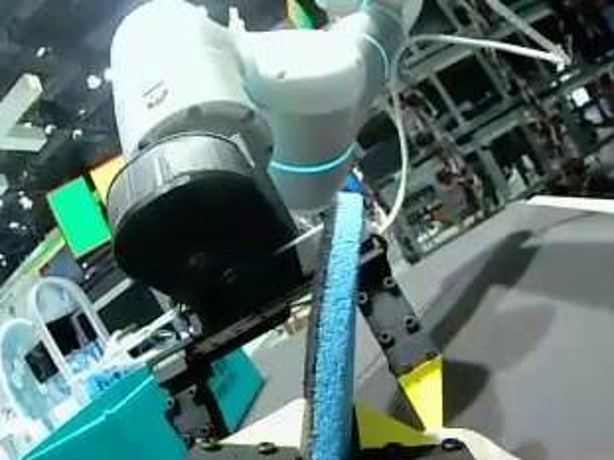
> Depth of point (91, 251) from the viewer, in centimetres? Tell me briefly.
Point (91, 251) is at a depth of 633.7 centimetres.
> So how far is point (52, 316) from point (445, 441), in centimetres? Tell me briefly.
Taking depth into account, point (52, 316) and point (445, 441) are 681.8 centimetres apart.
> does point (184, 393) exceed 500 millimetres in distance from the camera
nope
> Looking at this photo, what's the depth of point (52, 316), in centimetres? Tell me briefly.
In camera coordinates, point (52, 316) has a depth of 548.1 centimetres.
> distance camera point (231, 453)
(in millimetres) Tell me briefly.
The z-distance from the camera to point (231, 453) is 80 millimetres.
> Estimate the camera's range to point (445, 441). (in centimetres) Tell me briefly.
Seen from the camera, point (445, 441) lies at a depth of 8.1 centimetres.
